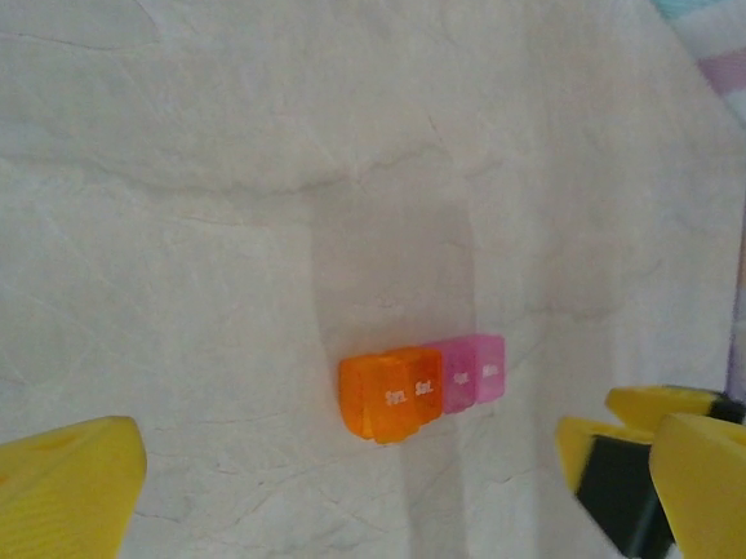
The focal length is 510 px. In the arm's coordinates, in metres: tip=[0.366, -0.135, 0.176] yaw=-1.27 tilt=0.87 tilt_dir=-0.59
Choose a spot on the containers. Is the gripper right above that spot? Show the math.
Containers: at (420, 387)
Going straight down, the gripper lands at: (141, 350)
Offset right in the image ≈ 0.125 m
Offset up in the image ≈ -0.028 m
Image right, in the arm's axes = (cos(yaw), sin(yaw)) = (cos(-1.27), sin(-1.27)) = (0.296, -0.955)
Image up, in the arm's axes = (-sin(yaw), cos(yaw)) = (0.955, 0.296)
Move = offset right × image right + offset up × image up = 0.125 × (0.296, -0.955) + (-0.028) × (0.955, 0.296) = (0.010, -0.128) m
New position = tip + move = (0.366, -0.135) + (0.010, -0.128) = (0.376, -0.263) m
Length of the move = √(0.010² + (-0.128)²) = 0.128 m
Lined up (within 0.02 m)? 0.128 ≥ 0.02, so no
